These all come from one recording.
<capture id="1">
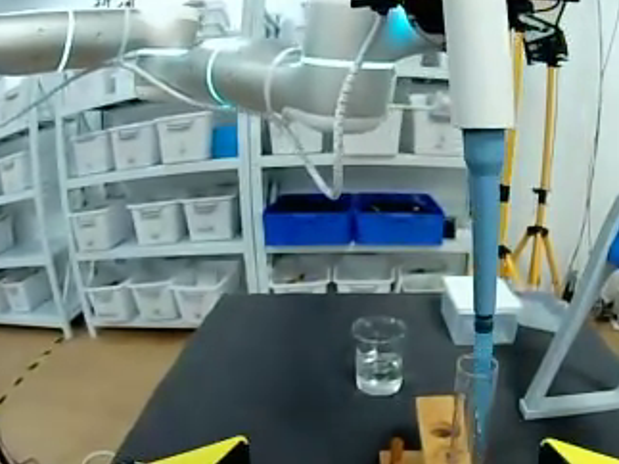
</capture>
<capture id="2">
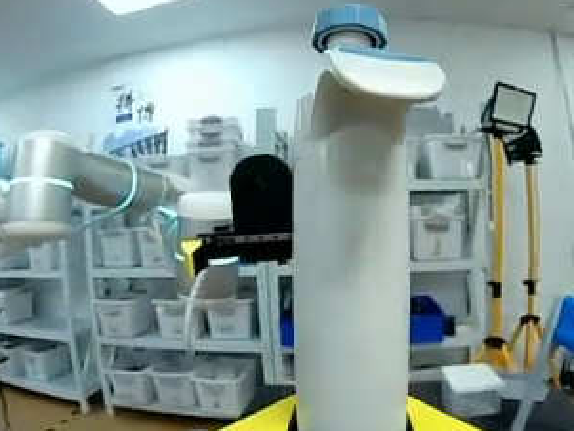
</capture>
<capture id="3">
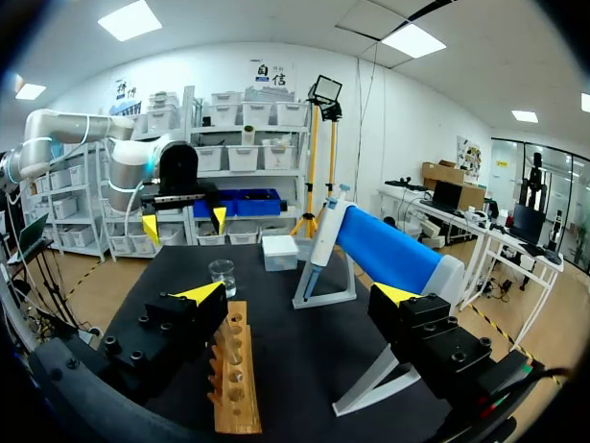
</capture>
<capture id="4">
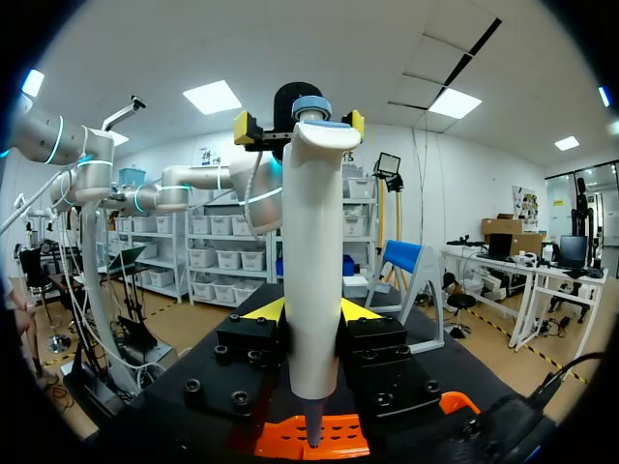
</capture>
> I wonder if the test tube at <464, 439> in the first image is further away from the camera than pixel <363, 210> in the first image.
No.
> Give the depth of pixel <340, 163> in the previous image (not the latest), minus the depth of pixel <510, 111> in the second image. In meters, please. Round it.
0.8m.
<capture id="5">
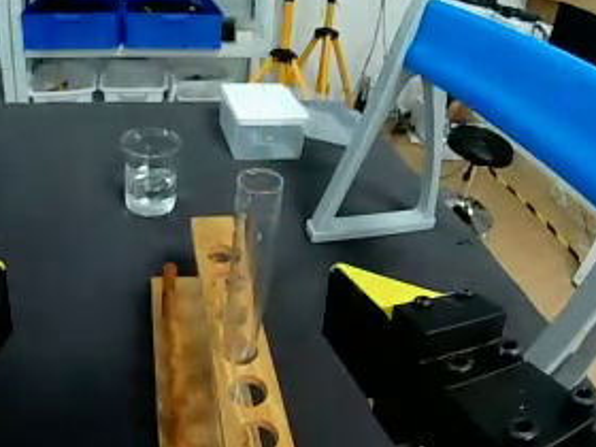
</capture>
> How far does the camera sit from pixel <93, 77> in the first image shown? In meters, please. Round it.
~1.9m.
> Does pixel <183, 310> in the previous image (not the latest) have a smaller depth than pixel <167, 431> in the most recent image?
No.
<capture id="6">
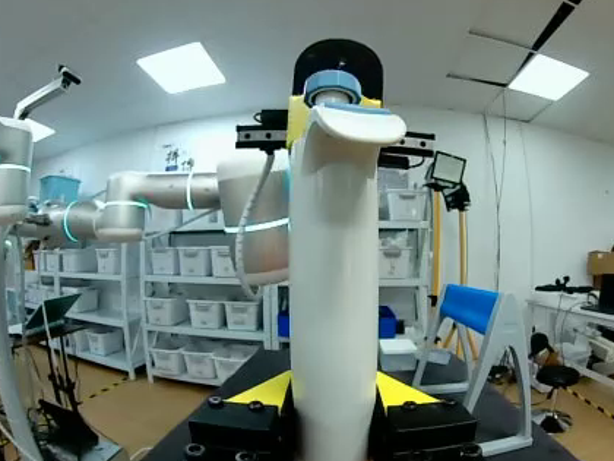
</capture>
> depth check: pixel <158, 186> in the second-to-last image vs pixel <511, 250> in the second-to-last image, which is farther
Pixel <511, 250> in the second-to-last image.
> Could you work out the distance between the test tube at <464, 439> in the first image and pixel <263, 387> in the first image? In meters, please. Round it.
~0.4m.
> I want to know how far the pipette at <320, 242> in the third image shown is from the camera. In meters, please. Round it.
~0.3m.
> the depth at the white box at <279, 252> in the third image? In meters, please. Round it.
~0.6m.
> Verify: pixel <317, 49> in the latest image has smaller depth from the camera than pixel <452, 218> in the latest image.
Yes.
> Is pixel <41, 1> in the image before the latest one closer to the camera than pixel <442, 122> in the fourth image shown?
Yes.
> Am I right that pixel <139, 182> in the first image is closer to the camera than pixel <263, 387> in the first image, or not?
No.
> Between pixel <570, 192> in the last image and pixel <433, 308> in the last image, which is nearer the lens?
Pixel <433, 308> in the last image.
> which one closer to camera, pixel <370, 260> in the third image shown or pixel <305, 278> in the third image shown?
Pixel <370, 260> in the third image shown.
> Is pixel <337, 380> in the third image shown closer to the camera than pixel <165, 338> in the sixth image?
Yes.
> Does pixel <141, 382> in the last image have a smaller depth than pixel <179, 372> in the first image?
No.
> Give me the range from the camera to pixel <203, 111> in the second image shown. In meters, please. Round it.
~2.8m.
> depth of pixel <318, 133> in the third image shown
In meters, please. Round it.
~2.3m.
